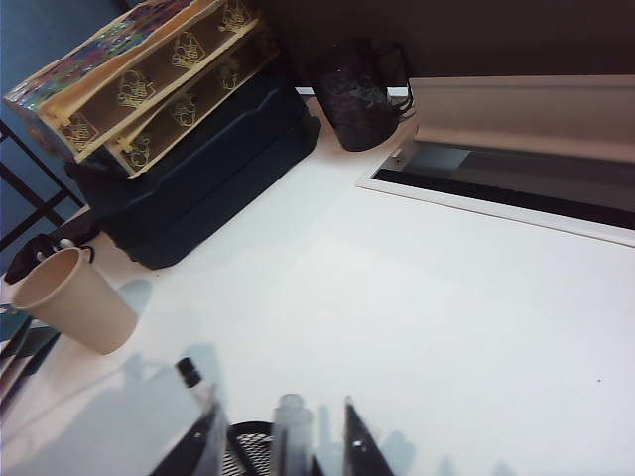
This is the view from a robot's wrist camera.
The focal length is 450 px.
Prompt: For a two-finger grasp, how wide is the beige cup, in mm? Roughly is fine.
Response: I'd say 64 mm.

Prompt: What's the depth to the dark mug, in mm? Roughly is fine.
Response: Depth: 470 mm.

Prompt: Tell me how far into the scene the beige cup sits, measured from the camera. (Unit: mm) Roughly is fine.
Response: I'd say 397 mm.

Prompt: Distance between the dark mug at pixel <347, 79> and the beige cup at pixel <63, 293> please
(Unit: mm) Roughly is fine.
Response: approx 338 mm

